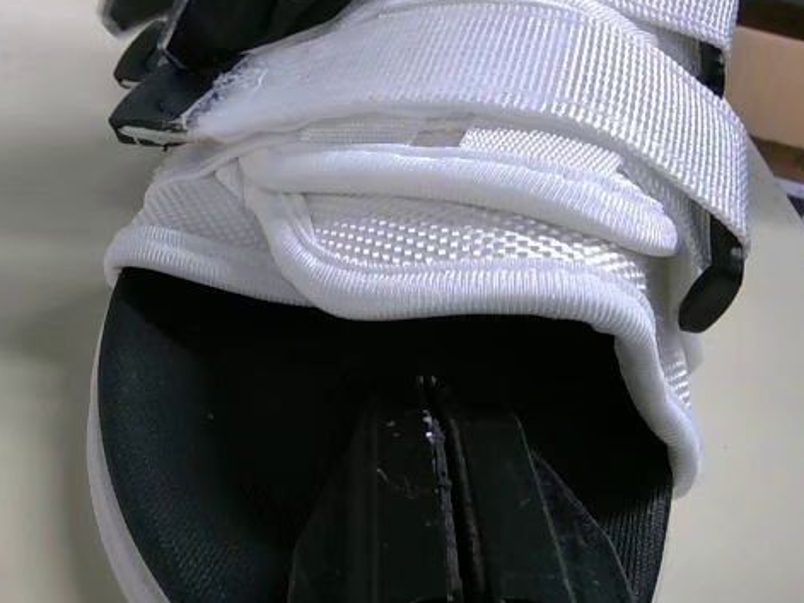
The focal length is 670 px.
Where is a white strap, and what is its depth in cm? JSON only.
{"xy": [543, 65], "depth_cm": 9.3}
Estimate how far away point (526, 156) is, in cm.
8.5
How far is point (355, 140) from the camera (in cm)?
9.0
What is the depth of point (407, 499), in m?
0.064
